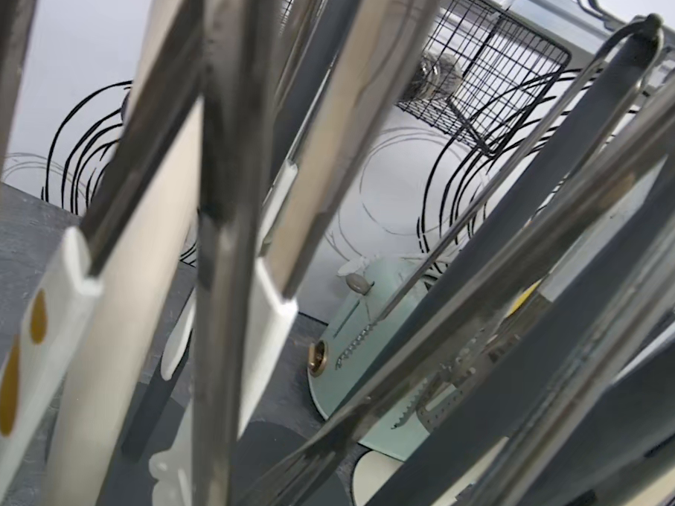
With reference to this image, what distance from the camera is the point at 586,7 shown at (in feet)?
1.871

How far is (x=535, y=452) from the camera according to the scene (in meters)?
0.145

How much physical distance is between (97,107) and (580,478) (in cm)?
59.7

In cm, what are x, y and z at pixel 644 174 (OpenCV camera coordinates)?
(7.0, -1.7, 13.9)

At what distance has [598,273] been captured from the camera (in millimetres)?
140

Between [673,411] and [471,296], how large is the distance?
0.058m

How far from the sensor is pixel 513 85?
62.2 cm

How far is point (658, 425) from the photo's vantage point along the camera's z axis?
0.161 metres

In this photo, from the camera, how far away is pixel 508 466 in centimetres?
14.7

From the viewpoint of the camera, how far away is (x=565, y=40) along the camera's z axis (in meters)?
0.570

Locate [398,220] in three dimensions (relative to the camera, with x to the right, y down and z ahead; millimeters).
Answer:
(72, -39, 692)

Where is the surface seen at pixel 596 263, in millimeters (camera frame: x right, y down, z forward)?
(61, 3, 141)

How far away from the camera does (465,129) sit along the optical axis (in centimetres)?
64.2

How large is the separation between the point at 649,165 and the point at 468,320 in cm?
5.6

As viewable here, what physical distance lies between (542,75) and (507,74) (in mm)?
36

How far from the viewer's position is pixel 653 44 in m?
0.274
